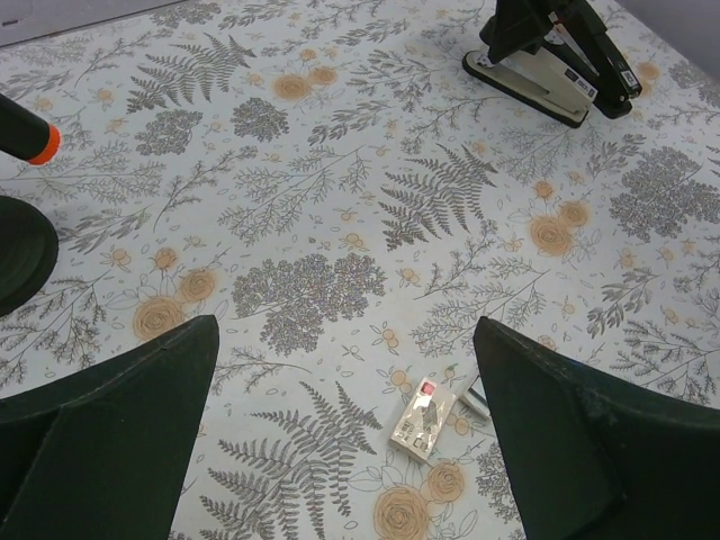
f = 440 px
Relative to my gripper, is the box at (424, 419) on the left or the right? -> right
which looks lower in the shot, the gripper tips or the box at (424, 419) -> the box at (424, 419)
